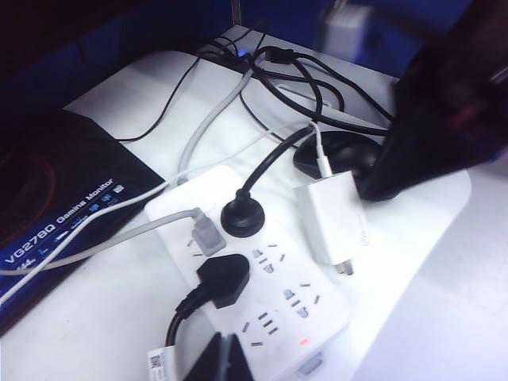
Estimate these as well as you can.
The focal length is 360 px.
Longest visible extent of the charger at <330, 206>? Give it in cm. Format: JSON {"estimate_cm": 8.5}
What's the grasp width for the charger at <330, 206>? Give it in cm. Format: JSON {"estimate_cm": 5.1}
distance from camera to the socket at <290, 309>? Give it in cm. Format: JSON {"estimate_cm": 26.4}
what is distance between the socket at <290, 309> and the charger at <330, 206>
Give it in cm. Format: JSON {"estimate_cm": 8.8}
